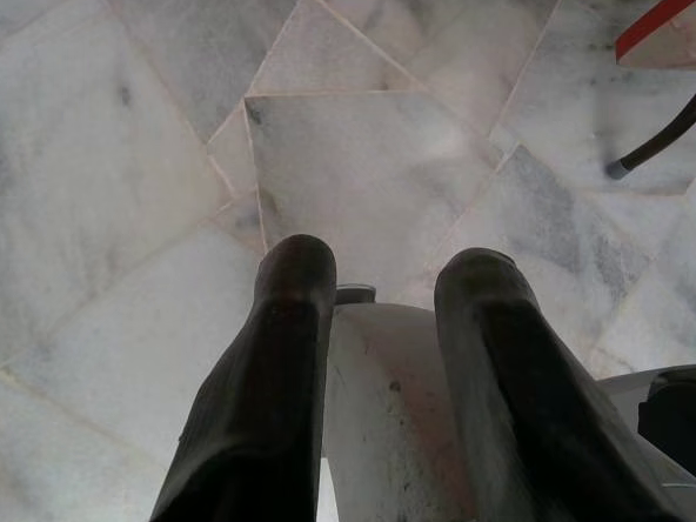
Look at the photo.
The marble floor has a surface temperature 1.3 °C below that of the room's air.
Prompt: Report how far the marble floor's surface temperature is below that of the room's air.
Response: The marble floor's surface is 1.3 °C below the room's air temperature.

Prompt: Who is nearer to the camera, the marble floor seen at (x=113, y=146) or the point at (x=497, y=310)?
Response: point at (x=497, y=310)

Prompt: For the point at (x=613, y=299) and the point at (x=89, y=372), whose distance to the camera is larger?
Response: point at (x=613, y=299)

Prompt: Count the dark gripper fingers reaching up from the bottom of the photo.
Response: There are two dark gripper fingers.

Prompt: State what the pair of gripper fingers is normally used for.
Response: Grasping and holding objects

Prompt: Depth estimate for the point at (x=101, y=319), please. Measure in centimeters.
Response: 60.6

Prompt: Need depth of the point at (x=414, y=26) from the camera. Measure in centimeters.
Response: 66.0

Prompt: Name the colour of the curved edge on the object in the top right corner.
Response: Red

